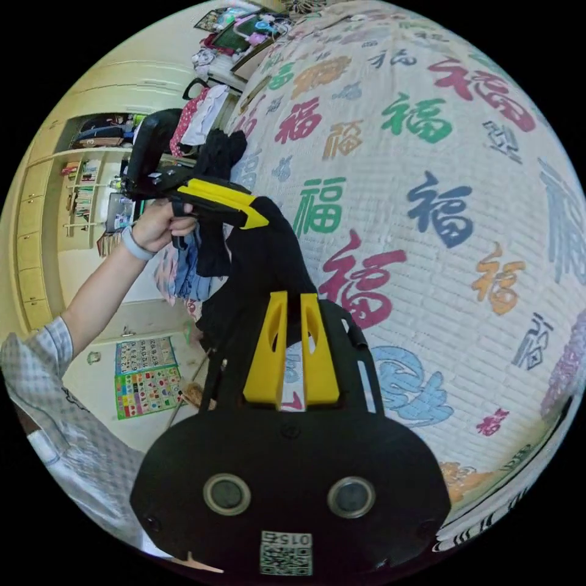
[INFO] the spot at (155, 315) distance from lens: 183 centimeters.
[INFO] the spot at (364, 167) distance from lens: 17 centimeters.
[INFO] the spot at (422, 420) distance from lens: 15 centimeters.
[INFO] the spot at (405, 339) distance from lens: 17 centimeters.
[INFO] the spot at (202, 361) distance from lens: 153 centimeters.
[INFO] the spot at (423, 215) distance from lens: 14 centimeters.
